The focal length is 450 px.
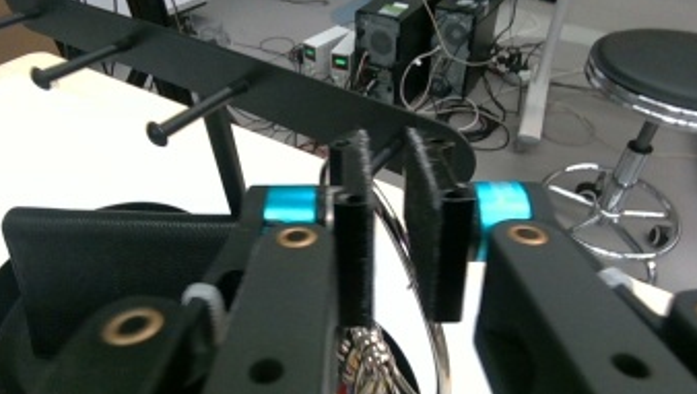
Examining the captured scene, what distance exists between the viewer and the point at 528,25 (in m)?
2.187

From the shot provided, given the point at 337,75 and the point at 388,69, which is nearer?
the point at 388,69

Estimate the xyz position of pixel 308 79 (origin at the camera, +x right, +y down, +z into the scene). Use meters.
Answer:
(-0.014, -0.040, 0.152)

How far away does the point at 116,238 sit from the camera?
0.798ft

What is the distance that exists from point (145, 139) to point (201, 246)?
26.3 cm

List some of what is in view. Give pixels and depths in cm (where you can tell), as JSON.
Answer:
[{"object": "large metal key ring", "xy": [440, 359]}, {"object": "rack", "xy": [254, 85], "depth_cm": 16.6}]

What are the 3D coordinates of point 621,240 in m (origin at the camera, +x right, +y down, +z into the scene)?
(0.715, 0.113, 1.165)

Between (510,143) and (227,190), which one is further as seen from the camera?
(510,143)

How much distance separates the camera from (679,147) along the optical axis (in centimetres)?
148.4

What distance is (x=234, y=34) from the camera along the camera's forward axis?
218.0 cm

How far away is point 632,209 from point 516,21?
1330mm

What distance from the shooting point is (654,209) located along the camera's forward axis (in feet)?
4.100

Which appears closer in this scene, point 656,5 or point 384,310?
point 384,310

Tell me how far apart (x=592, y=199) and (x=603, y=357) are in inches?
54.26

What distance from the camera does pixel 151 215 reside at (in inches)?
9.79

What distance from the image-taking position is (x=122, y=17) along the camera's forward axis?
18.9 centimetres

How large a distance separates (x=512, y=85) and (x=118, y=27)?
6.013 ft

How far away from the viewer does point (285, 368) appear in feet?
0.161
